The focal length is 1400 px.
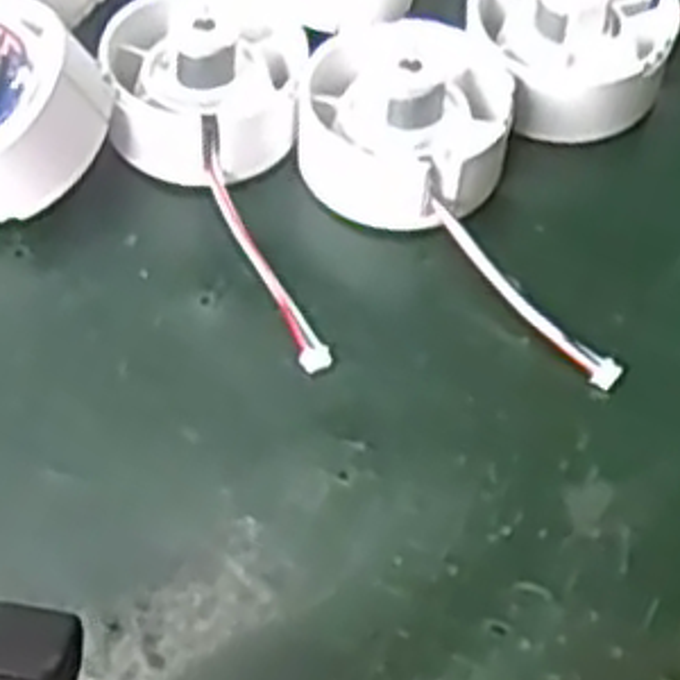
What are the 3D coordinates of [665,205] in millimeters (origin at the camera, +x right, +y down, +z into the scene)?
(85, -35, 380)

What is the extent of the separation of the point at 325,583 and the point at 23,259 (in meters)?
0.119

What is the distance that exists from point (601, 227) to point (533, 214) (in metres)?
0.018

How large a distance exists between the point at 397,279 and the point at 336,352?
28mm

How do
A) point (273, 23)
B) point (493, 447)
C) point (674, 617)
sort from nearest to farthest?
1. point (674, 617)
2. point (493, 447)
3. point (273, 23)

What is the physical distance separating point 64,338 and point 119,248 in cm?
3.2

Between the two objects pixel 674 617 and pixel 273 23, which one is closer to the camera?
pixel 674 617

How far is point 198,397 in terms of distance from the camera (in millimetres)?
336

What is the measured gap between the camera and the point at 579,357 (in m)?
0.343

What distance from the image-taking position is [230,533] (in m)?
0.313

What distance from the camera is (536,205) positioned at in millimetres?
378

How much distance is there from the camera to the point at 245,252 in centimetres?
35.7

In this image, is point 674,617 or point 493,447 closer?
point 674,617

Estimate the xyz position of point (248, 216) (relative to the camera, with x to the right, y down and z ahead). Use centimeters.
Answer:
(-2.4, -3.2, 36.9)

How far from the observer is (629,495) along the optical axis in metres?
0.316

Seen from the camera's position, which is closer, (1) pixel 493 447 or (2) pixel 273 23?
(1) pixel 493 447

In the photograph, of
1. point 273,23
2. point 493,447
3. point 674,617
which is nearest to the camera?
point 674,617

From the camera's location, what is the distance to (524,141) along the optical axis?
0.393 m

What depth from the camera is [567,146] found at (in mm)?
389

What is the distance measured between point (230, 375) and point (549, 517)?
0.274 feet

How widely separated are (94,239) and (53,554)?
9.1 centimetres

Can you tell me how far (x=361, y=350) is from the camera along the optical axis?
34.6 centimetres

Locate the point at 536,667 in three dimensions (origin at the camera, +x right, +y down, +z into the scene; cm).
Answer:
(4.0, 6.7, 29.0)
